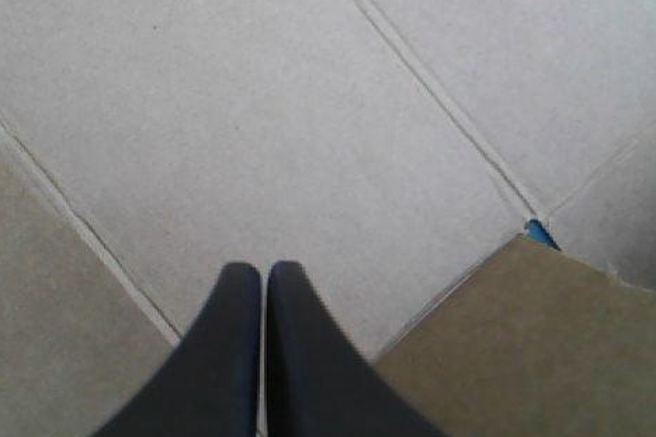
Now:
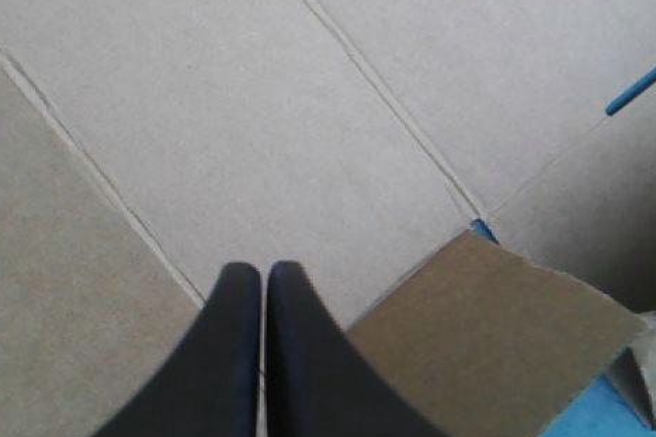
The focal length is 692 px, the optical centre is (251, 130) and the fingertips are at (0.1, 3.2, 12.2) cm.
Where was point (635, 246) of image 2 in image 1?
out of view
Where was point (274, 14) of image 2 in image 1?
out of view
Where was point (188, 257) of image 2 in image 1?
[157, 277]
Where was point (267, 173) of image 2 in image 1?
[258, 164]
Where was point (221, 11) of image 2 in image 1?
out of view
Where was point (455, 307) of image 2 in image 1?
[515, 339]
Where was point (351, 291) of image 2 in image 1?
[372, 316]
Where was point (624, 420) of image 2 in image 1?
out of view
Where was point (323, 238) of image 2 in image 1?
[333, 247]
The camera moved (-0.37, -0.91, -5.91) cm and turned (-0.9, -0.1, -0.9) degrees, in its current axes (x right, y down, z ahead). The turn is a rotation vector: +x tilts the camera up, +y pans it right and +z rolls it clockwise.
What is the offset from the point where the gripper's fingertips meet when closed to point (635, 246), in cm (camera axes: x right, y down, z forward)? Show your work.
Same point in image 1: out of view, so can't triangulate
Depth by eye ~ 25.9 cm
Right of the camera ~ 14.2 cm
Down from the camera ~ 4.3 cm
From the fingertips = (right, down, depth) - fingertips = (14.2, 4.3, 25.9) - (0.1, 3.2, 12.2) = (14.1, 1.1, 13.7) cm
Would closing now pinch that exact spot? no
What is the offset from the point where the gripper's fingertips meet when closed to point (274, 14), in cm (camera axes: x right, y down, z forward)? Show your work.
Same point in image 1: out of view, so can't triangulate
Depth by eye ~ 25.5 cm
Right of the camera = (x - centre x) * depth / focal length = (274 - 251) * 25.5 / 692 = 0.8 cm
Down from the camera = (y - centre y) * depth / focal length = (14 - 130) * 25.5 / 692 = -4.3 cm
From the fingertips = (right, down, depth) - fingertips = (0.8, -4.3, 25.5) - (0.1, 3.2, 12.2) = (0.7, -7.5, 13.3) cm
Would closing now pinch that exact spot? no
